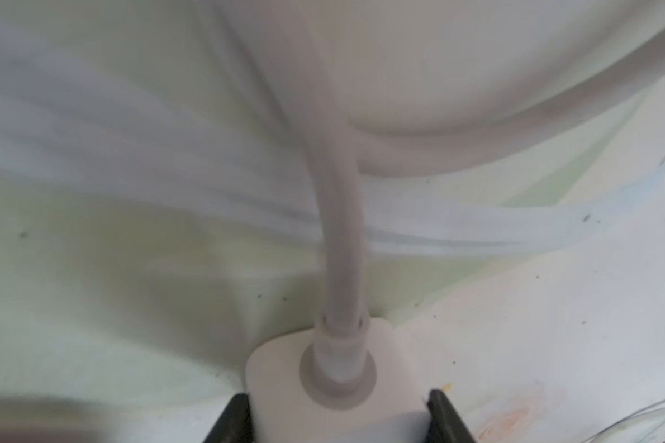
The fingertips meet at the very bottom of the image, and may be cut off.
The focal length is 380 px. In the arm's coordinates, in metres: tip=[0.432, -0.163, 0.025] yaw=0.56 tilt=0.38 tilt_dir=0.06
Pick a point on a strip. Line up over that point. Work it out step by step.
Strip: pixel (338, 424)
Where the gripper would land: (340, 415)
Error right in the picture ≈ -0.003 m
Error up in the picture ≈ 0.014 m (as if seen from straight overhead; perspective puts the point's pixel below the landing spot)
Picture right, in the arm's axes = (cos(yaw), sin(yaw)) = (cos(0.56), sin(0.56)) = (0.847, 0.531)
Picture up, in the arm's axes = (-sin(yaw), cos(yaw)) = (-0.531, 0.847)
Move = error right · picture right + error up · picture up = -0.003 · (0.847, 0.531) + 0.014 · (-0.531, 0.847) = (-0.010, 0.010) m
Goal = tip + move = (0.432, -0.163) + (-0.010, 0.010) = (0.422, -0.153) m
Distance to move = √((-0.010)² + 0.010²) = 0.014 m
Lined up before moving (within 0.02 m)? 0.014 < 0.02, so yes
